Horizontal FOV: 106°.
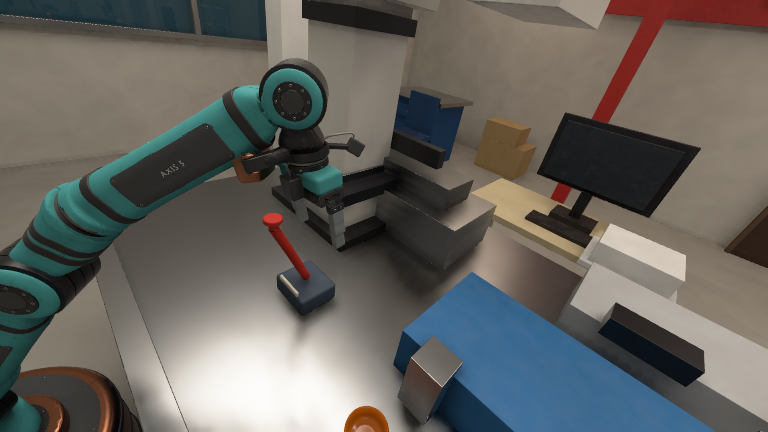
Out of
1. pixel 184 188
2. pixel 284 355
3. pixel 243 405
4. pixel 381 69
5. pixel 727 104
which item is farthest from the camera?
pixel 727 104

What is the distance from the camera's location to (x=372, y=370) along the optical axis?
0.72m

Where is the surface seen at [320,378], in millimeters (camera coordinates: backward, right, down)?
(-687, -149, 382)

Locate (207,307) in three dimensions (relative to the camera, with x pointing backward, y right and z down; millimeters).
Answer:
(-801, -484, 251)

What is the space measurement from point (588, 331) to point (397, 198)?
0.72m

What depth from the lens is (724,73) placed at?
3076mm

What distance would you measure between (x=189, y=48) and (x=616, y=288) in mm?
4188

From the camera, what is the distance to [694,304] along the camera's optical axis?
2486 mm

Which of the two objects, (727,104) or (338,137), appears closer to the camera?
(338,137)

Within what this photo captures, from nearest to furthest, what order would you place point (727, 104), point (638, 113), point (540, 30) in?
point (727, 104)
point (638, 113)
point (540, 30)

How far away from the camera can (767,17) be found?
274.4 cm

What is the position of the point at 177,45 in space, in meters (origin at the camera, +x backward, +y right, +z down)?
(-3.107, -2.197, -1.814)

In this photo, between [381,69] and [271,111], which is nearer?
[271,111]

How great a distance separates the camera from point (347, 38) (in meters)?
0.87

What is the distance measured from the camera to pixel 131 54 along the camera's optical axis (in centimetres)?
289.3

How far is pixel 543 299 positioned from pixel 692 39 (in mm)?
4136

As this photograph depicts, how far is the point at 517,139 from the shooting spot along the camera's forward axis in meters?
4.04

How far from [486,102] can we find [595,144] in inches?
144.89

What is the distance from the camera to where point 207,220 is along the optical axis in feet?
3.66

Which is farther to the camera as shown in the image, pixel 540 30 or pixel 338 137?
pixel 540 30

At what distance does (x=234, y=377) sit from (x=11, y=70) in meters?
3.65

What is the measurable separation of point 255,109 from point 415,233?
2.674 ft

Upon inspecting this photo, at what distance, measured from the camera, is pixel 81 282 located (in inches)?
20.22
